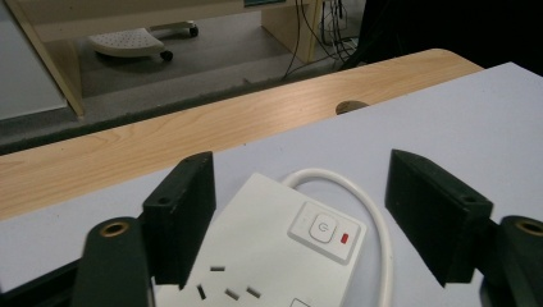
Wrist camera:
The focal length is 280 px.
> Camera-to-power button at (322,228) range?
approx. 16.7 centimetres
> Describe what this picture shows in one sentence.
A black two-fingered gripper is open above a white power strip with a switch and a white cable, with an office floor and another desk in the background.
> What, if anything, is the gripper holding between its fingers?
Nothing, it's open
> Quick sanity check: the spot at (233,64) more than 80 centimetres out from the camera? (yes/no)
yes
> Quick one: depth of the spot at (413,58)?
approx. 41.6 centimetres
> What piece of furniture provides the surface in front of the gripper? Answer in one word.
Desk
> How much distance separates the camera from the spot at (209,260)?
approx. 15.4 centimetres
